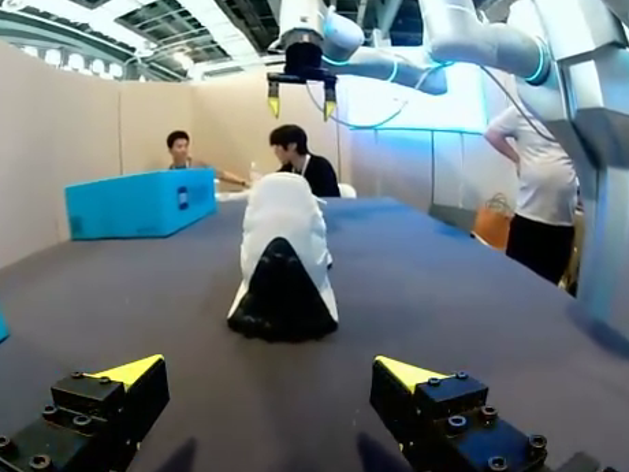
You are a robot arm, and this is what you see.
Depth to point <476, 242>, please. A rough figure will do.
0.5 meters
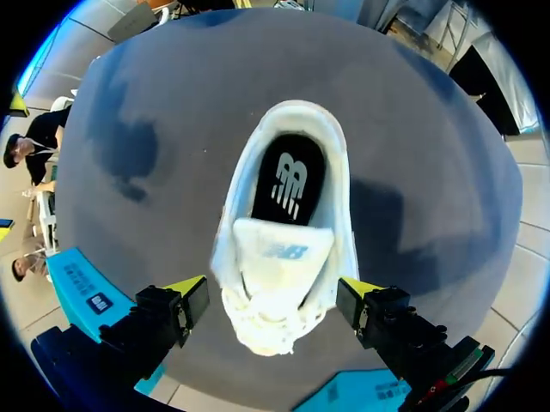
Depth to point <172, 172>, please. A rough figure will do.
0.2 meters
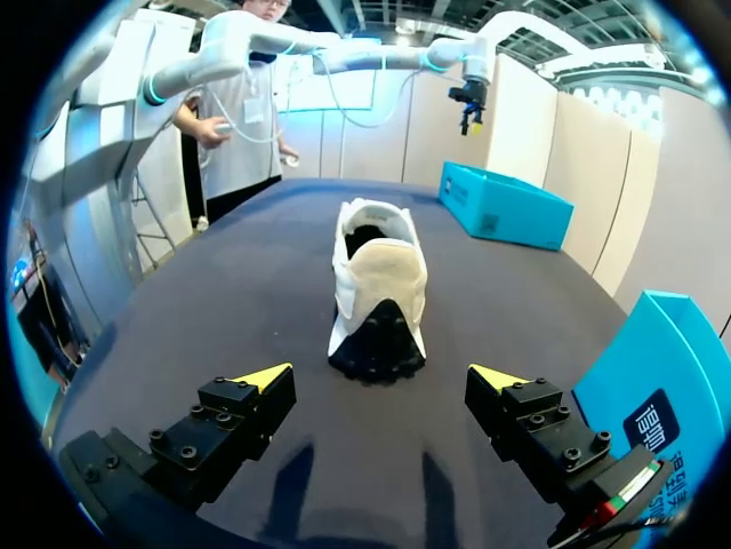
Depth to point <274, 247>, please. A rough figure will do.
0.4 meters
